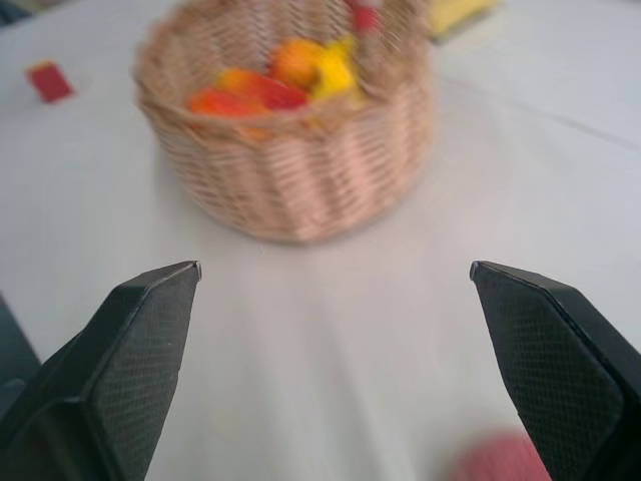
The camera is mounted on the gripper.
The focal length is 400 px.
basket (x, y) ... column 284, row 131
